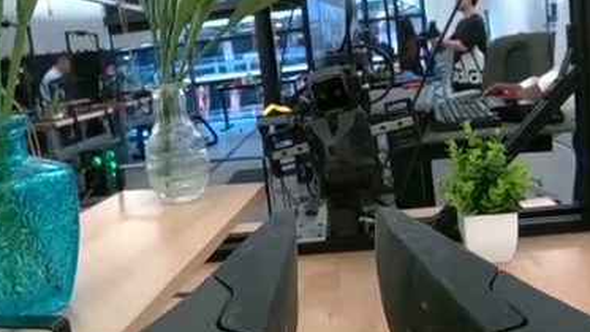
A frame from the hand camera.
- Estimate depth: the spot at (366, 195). Measure in centimeters. No need to be exact.
- 78 cm.
- Where along the depth axis is the spot at (491, 296), counting from the camera? Measure in centimeters. No need to be exact.
- 7 cm.
- In this picture, how far from the camera is the spot at (532, 249)? Measure in centimeters. No need to be exact.
- 70 cm.
- Given the spot at (11, 223) and the spot at (299, 241), return the one farther from the camera.
- The spot at (299, 241).
- Depth to the spot at (336, 201), please. Measure in centimeters. No need to be exact.
- 78 cm.
